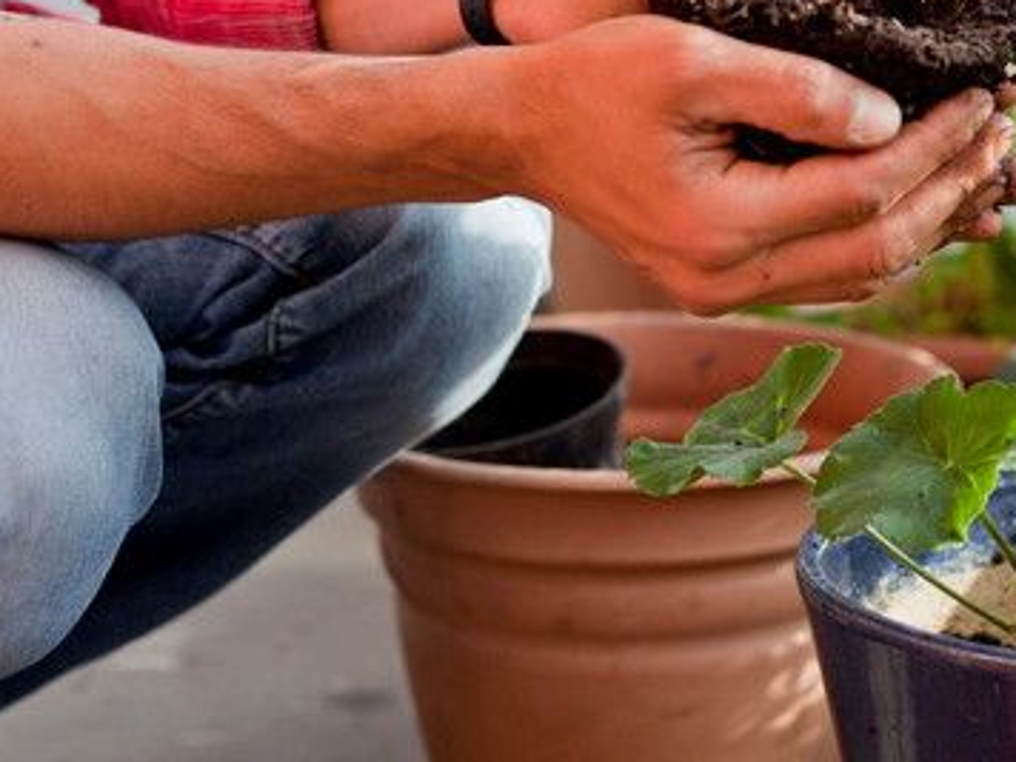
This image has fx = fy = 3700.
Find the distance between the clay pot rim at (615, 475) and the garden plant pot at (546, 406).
0.23 m

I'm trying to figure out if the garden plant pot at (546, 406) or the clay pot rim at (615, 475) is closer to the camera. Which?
the clay pot rim

